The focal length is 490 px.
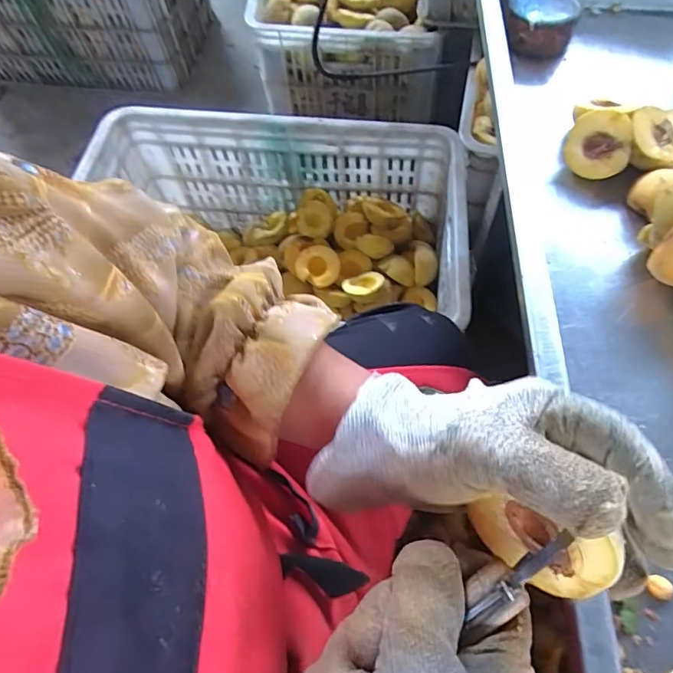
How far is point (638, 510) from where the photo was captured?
0.18 m

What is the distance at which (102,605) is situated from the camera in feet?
0.52

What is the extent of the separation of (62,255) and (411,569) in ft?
0.60

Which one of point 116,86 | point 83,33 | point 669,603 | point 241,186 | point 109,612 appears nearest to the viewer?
point 109,612

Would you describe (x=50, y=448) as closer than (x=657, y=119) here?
Yes

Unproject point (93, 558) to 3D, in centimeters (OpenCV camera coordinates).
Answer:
(-7.1, 6.6, 15.9)

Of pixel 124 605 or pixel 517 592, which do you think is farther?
pixel 517 592

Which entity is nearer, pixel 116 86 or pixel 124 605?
pixel 124 605

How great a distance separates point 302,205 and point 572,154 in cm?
45.9

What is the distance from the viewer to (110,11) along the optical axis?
104.1 centimetres

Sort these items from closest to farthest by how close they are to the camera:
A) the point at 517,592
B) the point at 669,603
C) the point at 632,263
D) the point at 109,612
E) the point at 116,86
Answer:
the point at 109,612 → the point at 517,592 → the point at 669,603 → the point at 632,263 → the point at 116,86

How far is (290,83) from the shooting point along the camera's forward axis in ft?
3.13

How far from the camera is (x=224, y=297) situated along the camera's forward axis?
0.874ft

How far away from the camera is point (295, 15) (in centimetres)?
89.1

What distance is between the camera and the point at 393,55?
872mm

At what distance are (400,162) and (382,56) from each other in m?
0.26

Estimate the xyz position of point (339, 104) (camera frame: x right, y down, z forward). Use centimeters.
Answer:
(1.4, -48.2, 99.5)

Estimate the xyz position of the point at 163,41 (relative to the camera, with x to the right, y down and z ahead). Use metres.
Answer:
(-0.369, -0.654, 1.098)

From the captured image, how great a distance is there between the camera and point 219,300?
26.6 centimetres

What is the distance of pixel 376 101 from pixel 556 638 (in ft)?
3.06

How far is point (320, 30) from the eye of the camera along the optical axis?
0.83 meters

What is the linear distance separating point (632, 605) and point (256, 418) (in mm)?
273

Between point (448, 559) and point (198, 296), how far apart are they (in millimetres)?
180
